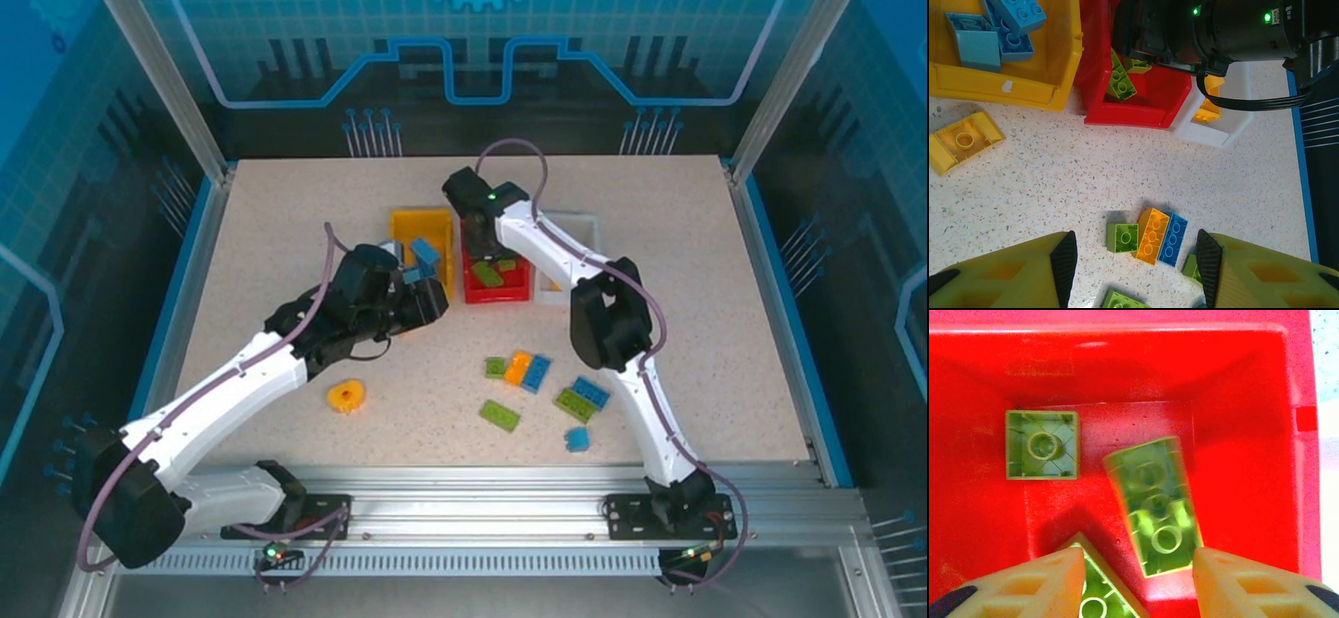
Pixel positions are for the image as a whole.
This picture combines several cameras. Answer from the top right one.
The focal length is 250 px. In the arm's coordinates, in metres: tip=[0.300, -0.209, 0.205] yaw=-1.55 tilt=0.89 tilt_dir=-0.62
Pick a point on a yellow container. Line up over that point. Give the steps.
Yellow container: at (993, 86)
Going straight down, the gripper lands at: (1022, 219)
Error right in the image ≈ -0.043 m
Error up in the image ≈ 0.115 m
Image right, in the arm's axes = (cos(yaw), sin(yaw)) = (cos(-1.55), sin(-1.55)) = (0.021, -1.000)
Image up, in the arm's axes = (-sin(yaw), cos(yaw)) = (1.000, 0.021)
Move = error right * image right + error up * image up = -0.043 * (0.021, -1.000) + 0.115 * (1.000, 0.021) = (0.114, 0.045) m
New position = tip + move = (0.300, -0.209) + (0.114, 0.045) = (0.414, -0.164) m
Length of the move = sqrt(0.114^2 + 0.045^2) = 0.123 m
Lined up before the move (within 0.02 m)? 0.123 >= 0.02, so no
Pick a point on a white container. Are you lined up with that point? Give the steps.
White container: at (1204, 131)
Going straight down, the gripper lands at: (1022, 219)
Error right in the image ≈ 0.226 m
Error up in the image ≈ 0.120 m
Image right, in the arm's axes = (cos(yaw), sin(yaw)) = (cos(-1.55), sin(-1.55)) = (0.021, -1.000)
Image up, in the arm's axes = (-sin(yaw), cos(yaw)) = (1.000, 0.021)
Move = error right * image right + error up * image up = 0.226 * (0.021, -1.000) + 0.120 * (1.000, 0.021) = (0.125, -0.223) m
New position = tip + move = (0.300, -0.209) + (0.125, -0.223) = (0.425, -0.432) m
Length of the move = sqrt(0.125^2 + (-0.223)^2) = 0.256 m
Lined up (within 0.02 m)? 0.256 >= 0.02, so no
